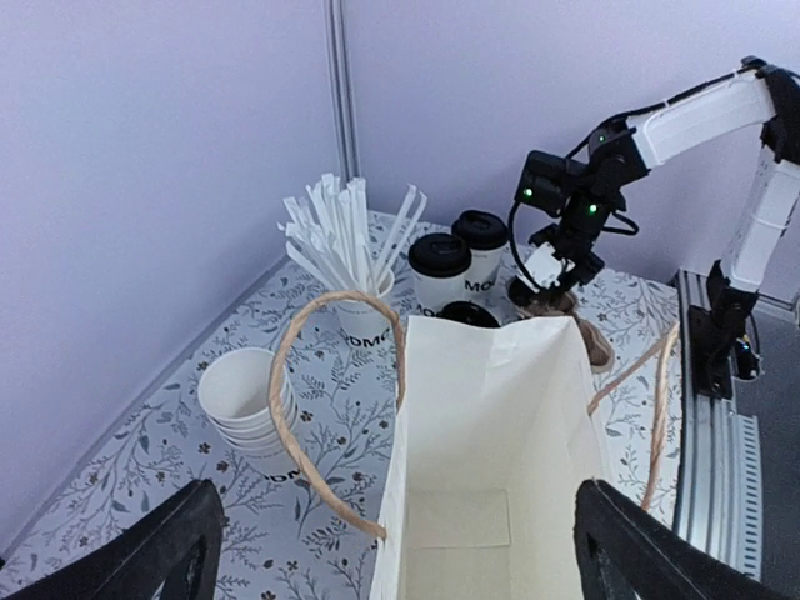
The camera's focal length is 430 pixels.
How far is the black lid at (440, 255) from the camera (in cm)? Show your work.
Physical size ≈ 8.4 cm
Endpoints: (409, 255), (470, 255)
Size in pixels = 470 - 409 = 61 px
Depth = focal length * physical size / size in pixels = 430 * 8.4 / 61 = 59.2 cm
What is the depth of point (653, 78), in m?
0.554
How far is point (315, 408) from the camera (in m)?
0.533
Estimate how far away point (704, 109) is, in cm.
35.4
